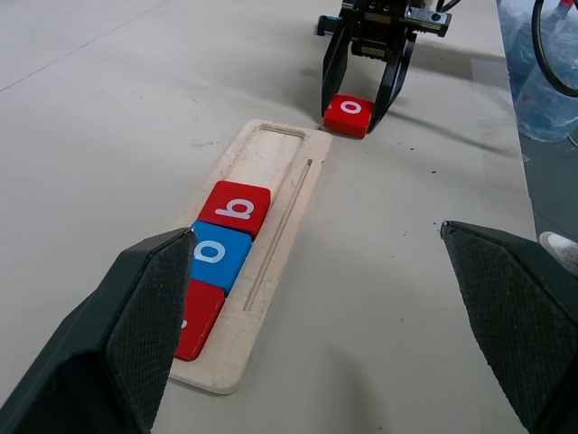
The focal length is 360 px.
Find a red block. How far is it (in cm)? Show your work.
Location: (237, 207)
Opposite edges: (209, 196), (265, 215)
Apparent size = sqrt((265 - 209)**2 + (215 - 196)**2) = 59 px
Real size ~ 3.2 cm
Distance = focal length * real size / apparent size = 360 * 3.2 / 59 = 19.5 cm
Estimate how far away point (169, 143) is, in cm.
23.6
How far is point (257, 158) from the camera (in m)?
0.23
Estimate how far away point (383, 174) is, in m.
0.22
